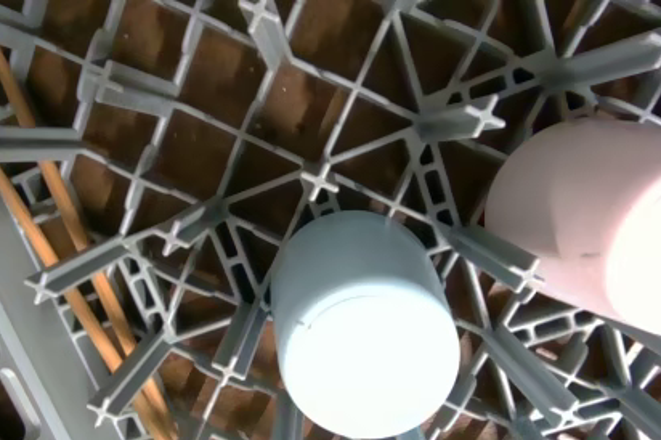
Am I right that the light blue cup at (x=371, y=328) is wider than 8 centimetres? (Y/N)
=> N
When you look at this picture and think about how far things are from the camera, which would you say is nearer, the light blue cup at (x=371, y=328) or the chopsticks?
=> the light blue cup
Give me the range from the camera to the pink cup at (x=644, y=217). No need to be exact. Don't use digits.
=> fifteen centimetres
